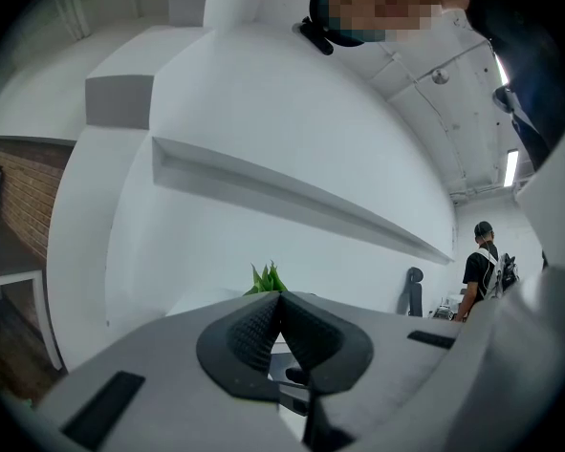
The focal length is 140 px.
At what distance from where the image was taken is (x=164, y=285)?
19.92 inches

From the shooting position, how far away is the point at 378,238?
1.021 metres

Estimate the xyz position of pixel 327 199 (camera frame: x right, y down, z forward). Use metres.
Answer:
(0.241, -0.143, 0.747)

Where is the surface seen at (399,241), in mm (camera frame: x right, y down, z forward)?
(1103, 150, 1153)

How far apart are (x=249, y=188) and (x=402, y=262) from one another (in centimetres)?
151.7

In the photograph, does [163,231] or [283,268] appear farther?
[283,268]

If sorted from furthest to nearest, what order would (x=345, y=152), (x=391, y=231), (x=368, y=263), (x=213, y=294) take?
(x=391, y=231) → (x=368, y=263) → (x=345, y=152) → (x=213, y=294)

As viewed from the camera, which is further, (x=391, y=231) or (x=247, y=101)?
(x=391, y=231)

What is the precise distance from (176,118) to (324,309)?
740 mm

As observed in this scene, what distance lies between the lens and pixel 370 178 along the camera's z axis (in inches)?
31.65

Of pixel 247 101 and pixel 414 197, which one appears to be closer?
pixel 247 101

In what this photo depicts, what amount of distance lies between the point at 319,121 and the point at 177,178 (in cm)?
79.6

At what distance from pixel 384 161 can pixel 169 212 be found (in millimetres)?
1412

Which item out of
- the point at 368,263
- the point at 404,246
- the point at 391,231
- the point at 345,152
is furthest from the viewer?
the point at 404,246

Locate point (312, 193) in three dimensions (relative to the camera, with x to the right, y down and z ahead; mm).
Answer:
(152, -166, 718)

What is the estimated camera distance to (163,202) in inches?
20.93

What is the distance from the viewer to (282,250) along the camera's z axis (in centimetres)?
72.2

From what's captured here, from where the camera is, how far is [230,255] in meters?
0.628

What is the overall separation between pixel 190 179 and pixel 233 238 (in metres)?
0.344

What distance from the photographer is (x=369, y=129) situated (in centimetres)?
89.9

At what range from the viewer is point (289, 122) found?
23.98 inches

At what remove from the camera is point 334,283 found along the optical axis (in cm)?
82.8

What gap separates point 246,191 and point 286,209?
22.4cm
